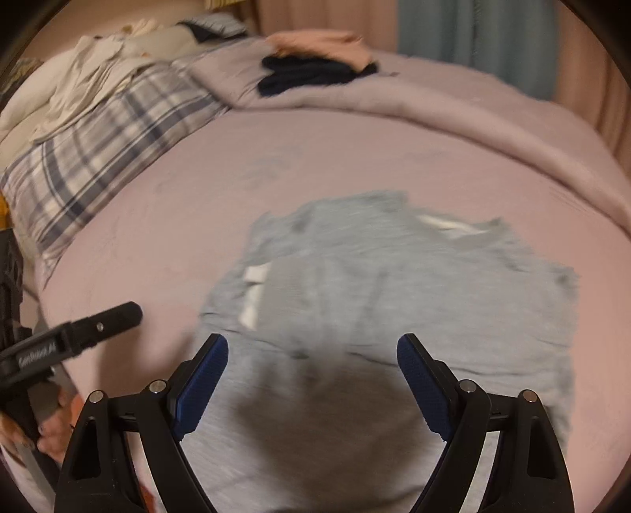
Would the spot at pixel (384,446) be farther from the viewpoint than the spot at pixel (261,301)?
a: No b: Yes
a
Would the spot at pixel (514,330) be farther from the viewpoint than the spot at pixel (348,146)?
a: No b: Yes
a
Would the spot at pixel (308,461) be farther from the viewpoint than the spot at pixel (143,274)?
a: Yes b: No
b
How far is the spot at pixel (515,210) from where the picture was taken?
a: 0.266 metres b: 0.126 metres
a
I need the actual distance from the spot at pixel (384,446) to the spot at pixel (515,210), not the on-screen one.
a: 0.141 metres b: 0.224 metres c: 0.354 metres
c
